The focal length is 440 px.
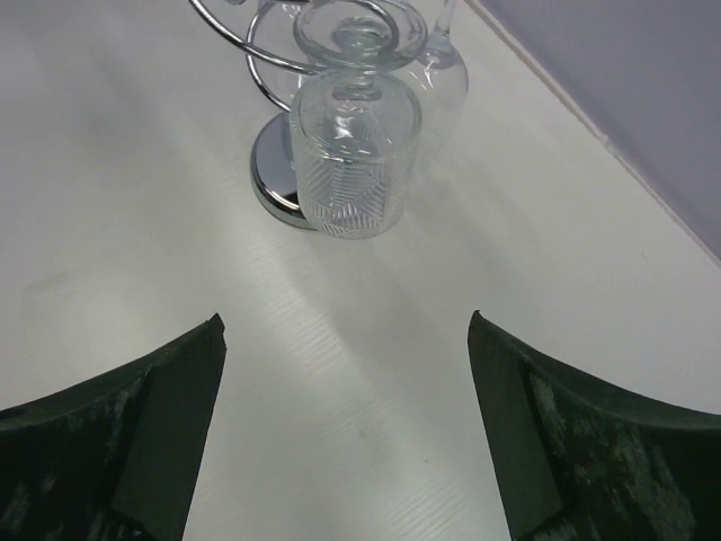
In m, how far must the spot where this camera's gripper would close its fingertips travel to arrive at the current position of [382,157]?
0.096

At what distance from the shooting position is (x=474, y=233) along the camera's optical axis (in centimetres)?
43.7

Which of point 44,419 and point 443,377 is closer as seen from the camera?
point 44,419

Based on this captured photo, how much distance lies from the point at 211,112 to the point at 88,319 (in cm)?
25.1

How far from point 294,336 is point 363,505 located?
148 mm

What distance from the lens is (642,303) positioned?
41.4 centimetres

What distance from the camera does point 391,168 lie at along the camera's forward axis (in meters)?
0.218

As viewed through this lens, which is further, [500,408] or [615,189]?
[615,189]

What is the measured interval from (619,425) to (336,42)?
0.174 m

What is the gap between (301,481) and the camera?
1.144 ft

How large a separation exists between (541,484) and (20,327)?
0.454 meters

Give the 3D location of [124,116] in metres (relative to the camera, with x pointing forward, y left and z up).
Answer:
(0.481, 0.262, 0.171)

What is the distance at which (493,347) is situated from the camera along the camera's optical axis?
12.3 cm

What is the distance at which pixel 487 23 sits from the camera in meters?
0.552

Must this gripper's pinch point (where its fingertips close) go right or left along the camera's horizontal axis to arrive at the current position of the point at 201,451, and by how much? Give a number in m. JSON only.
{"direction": "left", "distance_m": 0.042}

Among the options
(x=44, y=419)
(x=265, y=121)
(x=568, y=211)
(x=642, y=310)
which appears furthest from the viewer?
(x=265, y=121)

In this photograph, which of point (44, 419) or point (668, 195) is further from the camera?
point (668, 195)

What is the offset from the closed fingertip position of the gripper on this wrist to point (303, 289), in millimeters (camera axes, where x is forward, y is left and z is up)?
(261, 49, 5)

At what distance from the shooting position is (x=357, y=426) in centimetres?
36.5

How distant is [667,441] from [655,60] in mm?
476

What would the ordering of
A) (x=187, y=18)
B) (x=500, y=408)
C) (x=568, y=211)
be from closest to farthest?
1. (x=500, y=408)
2. (x=568, y=211)
3. (x=187, y=18)

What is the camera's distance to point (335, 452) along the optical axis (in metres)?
0.357

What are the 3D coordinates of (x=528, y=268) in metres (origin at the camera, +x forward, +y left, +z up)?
(0.424, -0.159, 0.004)

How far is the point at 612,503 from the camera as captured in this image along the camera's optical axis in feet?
0.215

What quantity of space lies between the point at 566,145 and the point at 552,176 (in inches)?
1.82

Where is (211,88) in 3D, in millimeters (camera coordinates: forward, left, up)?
(499, 173, 209)

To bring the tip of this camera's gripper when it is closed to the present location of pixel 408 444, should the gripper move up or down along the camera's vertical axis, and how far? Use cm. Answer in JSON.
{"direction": "down", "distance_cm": 12.1}
